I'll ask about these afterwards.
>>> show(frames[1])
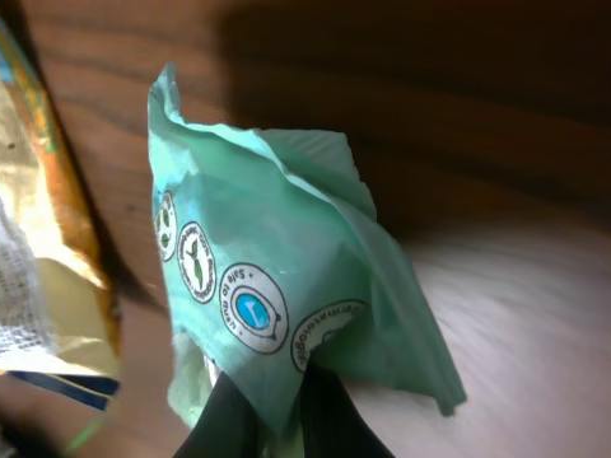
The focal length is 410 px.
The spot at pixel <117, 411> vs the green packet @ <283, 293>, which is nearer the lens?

green packet @ <283, 293>

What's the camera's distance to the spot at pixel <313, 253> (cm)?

6.8

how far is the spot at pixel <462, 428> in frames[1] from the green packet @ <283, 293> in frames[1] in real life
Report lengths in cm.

8.1

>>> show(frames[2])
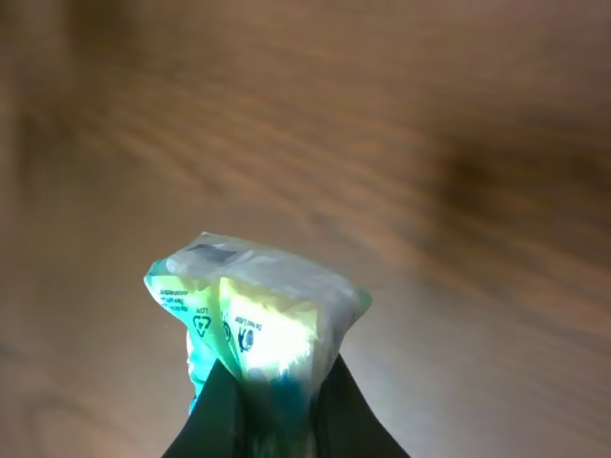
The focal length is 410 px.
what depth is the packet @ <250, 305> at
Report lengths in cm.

7.7

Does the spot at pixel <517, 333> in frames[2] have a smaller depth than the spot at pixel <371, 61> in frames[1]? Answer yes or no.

No.

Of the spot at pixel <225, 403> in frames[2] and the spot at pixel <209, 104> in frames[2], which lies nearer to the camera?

spot at pixel <225, 403> in frames[2]

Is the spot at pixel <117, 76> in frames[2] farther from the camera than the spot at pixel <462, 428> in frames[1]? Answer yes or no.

Yes.

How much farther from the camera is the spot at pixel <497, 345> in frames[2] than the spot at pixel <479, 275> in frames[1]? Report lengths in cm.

11.8

